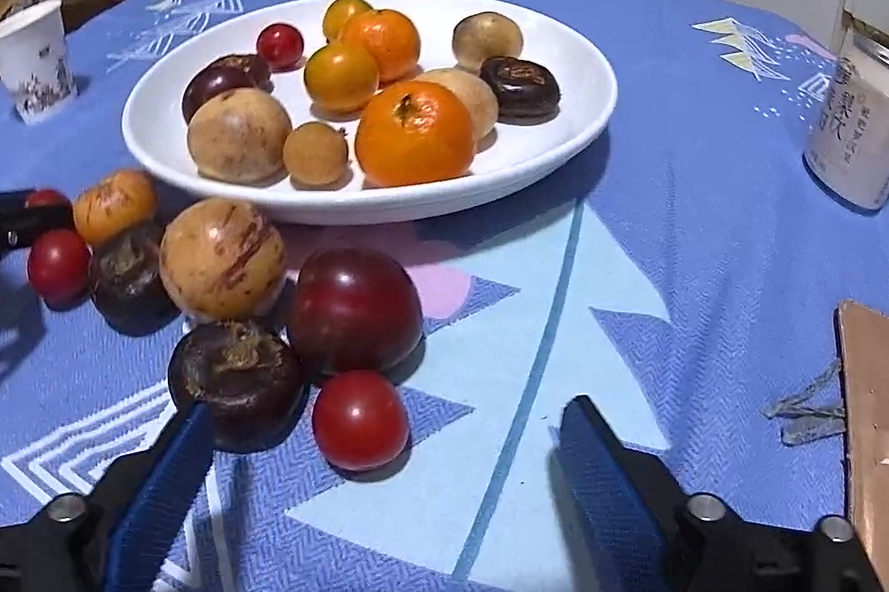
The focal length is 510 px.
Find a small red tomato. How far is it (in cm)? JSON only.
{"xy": [359, 419], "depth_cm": 12.6}
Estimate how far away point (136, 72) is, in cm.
36.4
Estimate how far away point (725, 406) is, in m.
0.138
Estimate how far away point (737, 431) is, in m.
0.131
